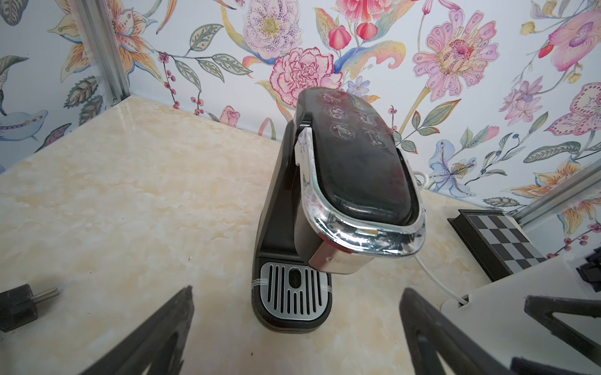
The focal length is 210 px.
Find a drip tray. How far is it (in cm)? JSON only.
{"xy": [295, 288], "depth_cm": 29.9}
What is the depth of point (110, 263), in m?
0.276
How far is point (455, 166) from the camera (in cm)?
58.3
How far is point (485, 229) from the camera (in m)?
0.490
